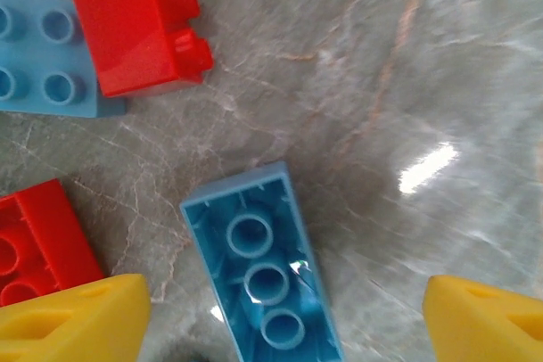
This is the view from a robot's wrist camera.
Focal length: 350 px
If someone named the wrong side of the red brick at column 39, row 245 for the upturned blue brick at column 262, row 280 from the camera's view, which side would a correction say: left or right?
(a) left
(b) right

(b)

If the arm picks up the red brick at column 39, row 245 and sets it down on the upturned blue brick at column 262, row 280, is its sideways motion in the image leftward?
(a) no
(b) yes

(a)

